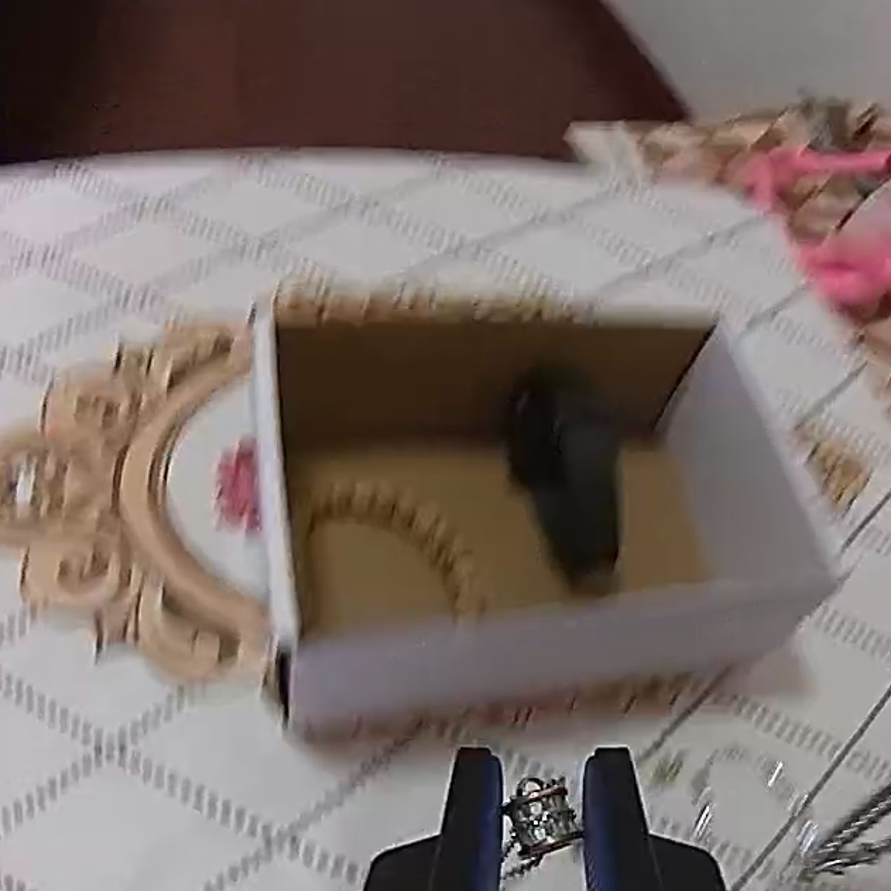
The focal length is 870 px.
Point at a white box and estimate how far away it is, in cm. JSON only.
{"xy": [782, 520], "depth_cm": 30.7}
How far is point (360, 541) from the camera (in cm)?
31.7
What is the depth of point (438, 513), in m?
0.331
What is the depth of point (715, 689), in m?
0.327
